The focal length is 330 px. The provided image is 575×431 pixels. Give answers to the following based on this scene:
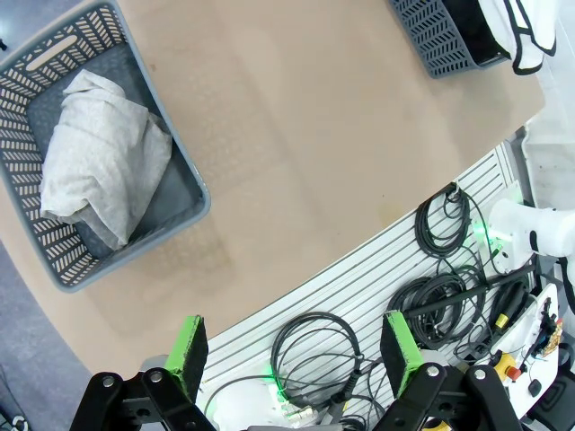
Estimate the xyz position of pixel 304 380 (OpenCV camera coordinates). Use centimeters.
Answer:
(4.0, 38.7, 70.0)

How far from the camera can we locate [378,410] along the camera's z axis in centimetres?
74.3

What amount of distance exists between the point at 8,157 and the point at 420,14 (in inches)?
25.96

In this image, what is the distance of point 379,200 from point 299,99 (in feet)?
0.70

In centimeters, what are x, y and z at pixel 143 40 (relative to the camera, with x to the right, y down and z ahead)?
(-22.0, -26.9, 41.2)

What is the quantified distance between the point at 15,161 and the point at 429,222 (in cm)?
81.4

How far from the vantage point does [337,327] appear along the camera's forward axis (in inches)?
27.52

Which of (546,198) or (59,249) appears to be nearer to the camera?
(59,249)

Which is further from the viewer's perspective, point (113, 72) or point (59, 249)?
point (113, 72)

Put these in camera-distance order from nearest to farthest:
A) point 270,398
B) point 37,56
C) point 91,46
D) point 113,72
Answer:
point 37,56 → point 91,46 → point 113,72 → point 270,398

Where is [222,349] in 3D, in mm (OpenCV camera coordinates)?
(-139, 285, 646)

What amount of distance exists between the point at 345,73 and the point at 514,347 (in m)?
0.95

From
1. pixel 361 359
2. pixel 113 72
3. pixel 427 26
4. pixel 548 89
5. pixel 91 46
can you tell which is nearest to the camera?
pixel 91 46

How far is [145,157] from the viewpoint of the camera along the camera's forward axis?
0.40m

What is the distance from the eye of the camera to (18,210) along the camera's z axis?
29.3 centimetres

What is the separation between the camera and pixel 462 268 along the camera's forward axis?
30.19 inches

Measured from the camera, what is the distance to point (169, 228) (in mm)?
361

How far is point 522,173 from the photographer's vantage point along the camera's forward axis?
167.7cm

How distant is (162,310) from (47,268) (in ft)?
0.66

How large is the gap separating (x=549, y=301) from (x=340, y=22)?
1065 mm

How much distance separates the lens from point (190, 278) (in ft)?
1.56

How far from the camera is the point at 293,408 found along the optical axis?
0.66m

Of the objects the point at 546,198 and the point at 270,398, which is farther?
the point at 546,198
